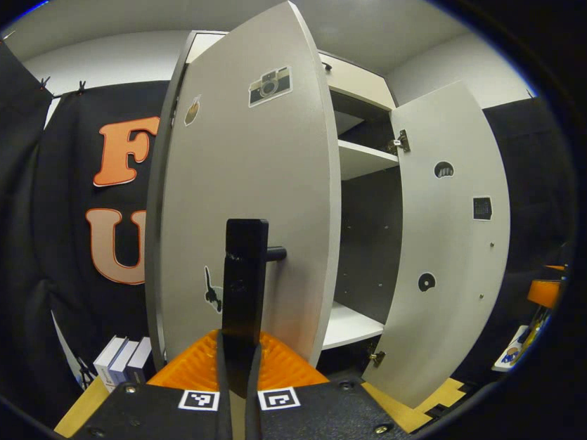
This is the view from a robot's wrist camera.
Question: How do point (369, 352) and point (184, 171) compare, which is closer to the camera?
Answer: Point (184, 171)

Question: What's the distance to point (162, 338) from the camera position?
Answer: 0.258 meters

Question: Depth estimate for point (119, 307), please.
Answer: 0.611 meters

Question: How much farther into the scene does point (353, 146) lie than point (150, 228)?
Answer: 0.165 meters

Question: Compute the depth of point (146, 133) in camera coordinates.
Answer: 0.664 meters

